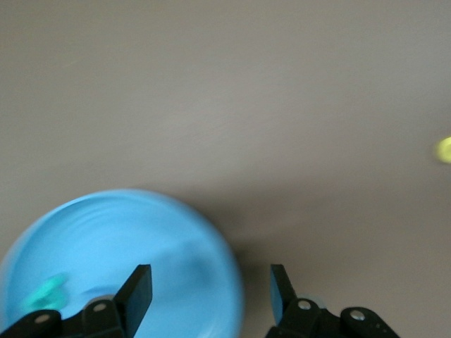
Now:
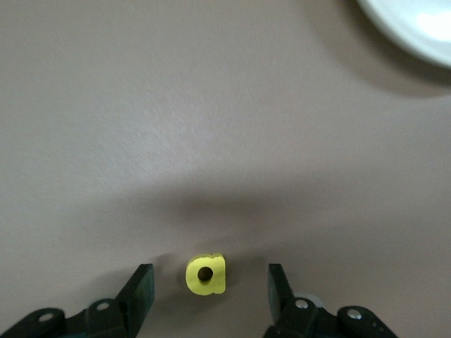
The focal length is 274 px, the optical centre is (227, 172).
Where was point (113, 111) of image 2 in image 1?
[385, 40]
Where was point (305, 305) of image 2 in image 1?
on the gripper
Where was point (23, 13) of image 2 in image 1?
out of view
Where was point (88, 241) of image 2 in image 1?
[373, 128]
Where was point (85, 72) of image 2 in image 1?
[367, 14]
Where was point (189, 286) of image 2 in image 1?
[444, 155]
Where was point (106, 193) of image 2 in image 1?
[383, 96]
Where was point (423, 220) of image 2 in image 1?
out of view
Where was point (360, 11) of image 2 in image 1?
out of view
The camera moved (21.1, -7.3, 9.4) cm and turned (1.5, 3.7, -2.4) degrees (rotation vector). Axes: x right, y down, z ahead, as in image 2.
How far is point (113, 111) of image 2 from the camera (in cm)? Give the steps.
Match in image 1: (385, 40)
Lens distortion: small
Corrected for the turn = (385, 40) rotated by (-1.5, -3.7, 2.4) degrees = (366, 59)
Disparity in x = 366 − 113 = 253 px
Pixels from centre = 366 − 227 = 139 px
Depth = (focal length × move right − pixels from centre × move ahead) ÷ disparity = (274 × 21.1 − 139 × 9.4) ÷ 253 = (5781.4 − 1306.6) ÷ 253 = 4474.8 ÷ 253 = 17.7 cm
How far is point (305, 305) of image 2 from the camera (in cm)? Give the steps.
Match in image 1: it moves with the camera, so can't triangulate
Estimated depth ≈ 11.0 cm
